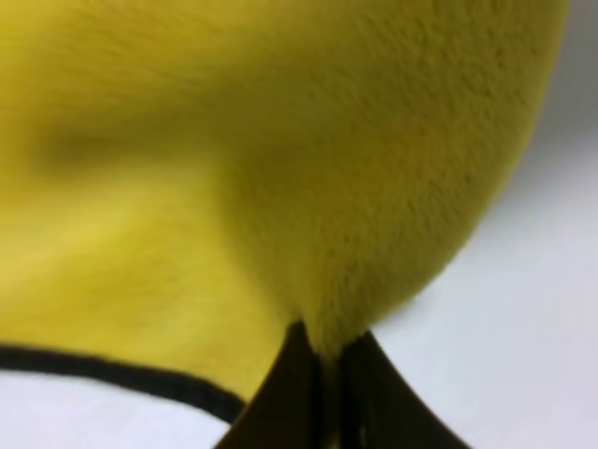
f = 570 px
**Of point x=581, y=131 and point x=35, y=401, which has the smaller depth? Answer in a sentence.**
Point x=581, y=131 is closer to the camera.

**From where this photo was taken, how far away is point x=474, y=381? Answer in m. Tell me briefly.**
0.163 m, roughly.

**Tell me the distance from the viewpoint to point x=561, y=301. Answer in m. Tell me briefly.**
Roughly 0.153 m.

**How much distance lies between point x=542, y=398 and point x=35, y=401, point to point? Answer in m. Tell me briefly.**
~0.153 m

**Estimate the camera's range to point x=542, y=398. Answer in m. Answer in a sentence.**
The camera is 0.164 m from point x=542, y=398.

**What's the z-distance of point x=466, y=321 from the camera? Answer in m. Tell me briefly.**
Roughly 0.157 m.

